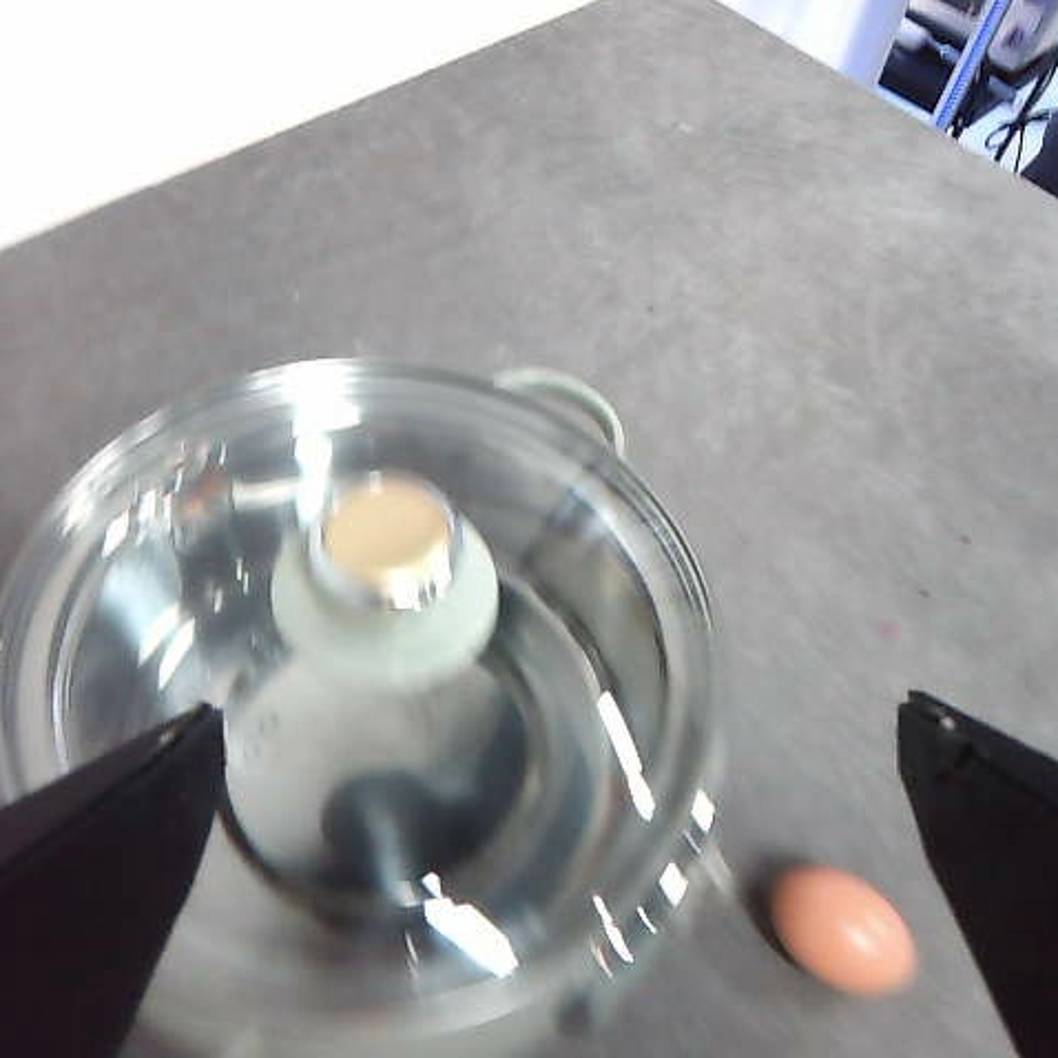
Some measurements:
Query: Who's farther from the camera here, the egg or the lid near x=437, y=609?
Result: egg
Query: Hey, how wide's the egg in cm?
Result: 4.4
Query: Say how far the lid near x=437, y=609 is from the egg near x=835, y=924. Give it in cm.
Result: 22.6
